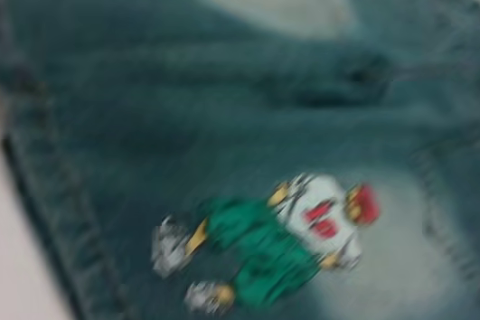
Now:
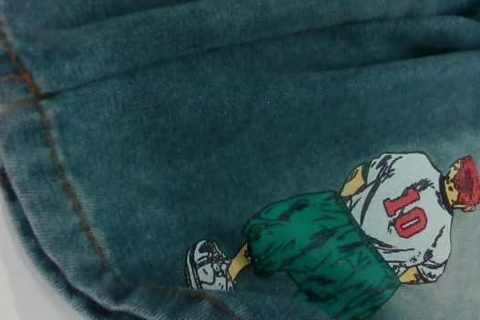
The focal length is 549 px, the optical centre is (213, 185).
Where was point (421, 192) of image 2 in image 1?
[332, 207]
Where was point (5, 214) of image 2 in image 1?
[6, 178]
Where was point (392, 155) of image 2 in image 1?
[304, 177]
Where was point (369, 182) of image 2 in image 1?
[290, 195]
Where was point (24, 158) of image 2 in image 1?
[25, 134]
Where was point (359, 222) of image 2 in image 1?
[284, 224]
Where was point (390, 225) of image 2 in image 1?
[310, 228]
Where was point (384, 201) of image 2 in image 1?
[303, 210]
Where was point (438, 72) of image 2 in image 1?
[334, 118]
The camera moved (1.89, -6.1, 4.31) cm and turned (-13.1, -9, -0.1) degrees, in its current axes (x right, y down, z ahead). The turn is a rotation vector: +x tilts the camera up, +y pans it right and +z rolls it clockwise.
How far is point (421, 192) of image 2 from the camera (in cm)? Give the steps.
Match in image 1: (332, 207)
Lens distortion: small
With the camera's turn undone = (332, 207) rotated by (13.1, 9, 0.1) degrees = (430, 78)
Shift in y = 78 − 192 = -114 px
Pixels from centre = 78 − 185 = -107 px
Depth = (focal length × move down − pixels from centre × move ahead) ÷ shift = (549 × (-6.1) − (-107) × 4.31) ÷ (-114) = (-3348.9 − (-461.17)) ÷ (-114) = -2887.73 ÷ (-114) = 25.3 cm
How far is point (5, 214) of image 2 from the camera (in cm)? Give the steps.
Match in image 1: (6, 178)
Lens distortion: small
With the camera's turn undone = (6, 178) rotated by (13.1, 9, 0.1) degrees = (96, 53)
Shift in y = 53 − 214 = -161 px
Pixels from centre = 53 − 185 = -132 px
Depth = (focal length × move down − pixels from centre × move ahead) ÷ shift = (549 × (-6.1) − (-132) × 4.31) ÷ (-161) = (-3348.9 − (-568.92)) ÷ (-161) = -2779.98 ÷ (-161) = 17.3 cm
